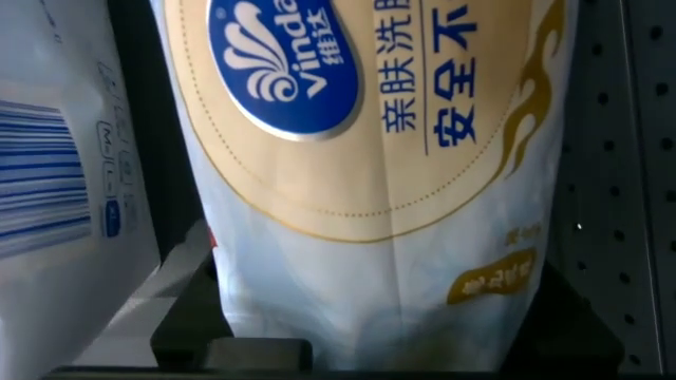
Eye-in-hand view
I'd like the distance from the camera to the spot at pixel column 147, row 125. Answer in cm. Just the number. 14.6
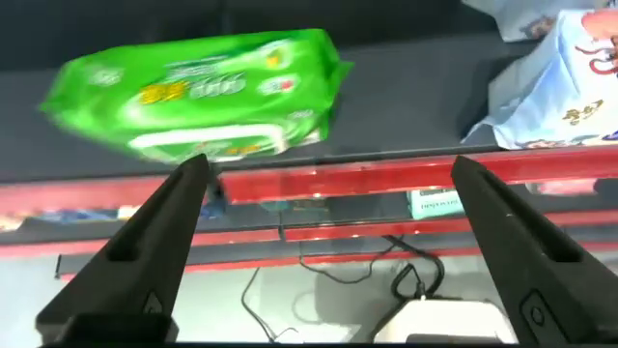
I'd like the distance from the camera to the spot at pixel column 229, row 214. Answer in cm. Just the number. 70.0
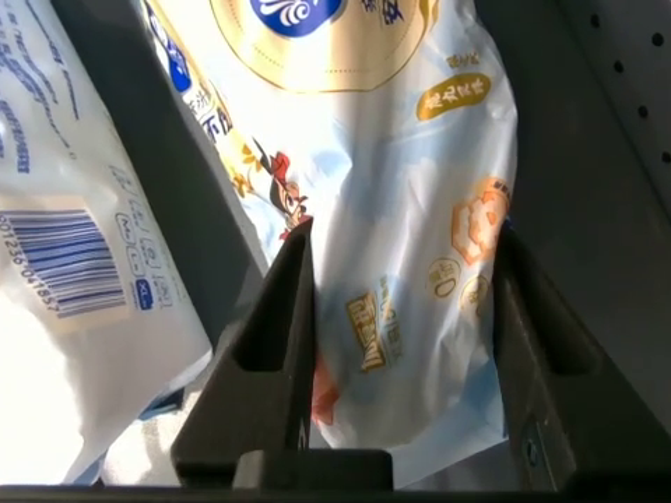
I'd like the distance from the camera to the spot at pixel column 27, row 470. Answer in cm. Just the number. 9.9
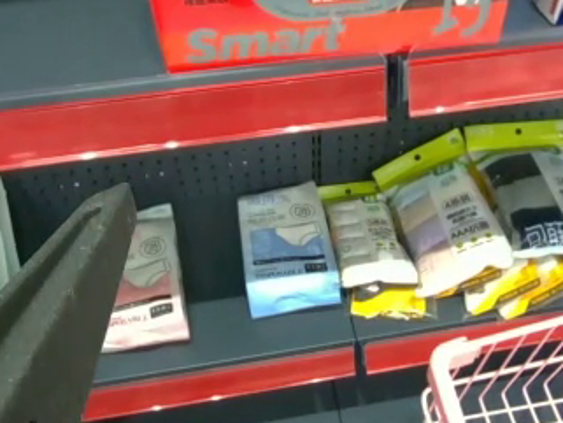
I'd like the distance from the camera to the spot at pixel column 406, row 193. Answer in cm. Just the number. 80.9
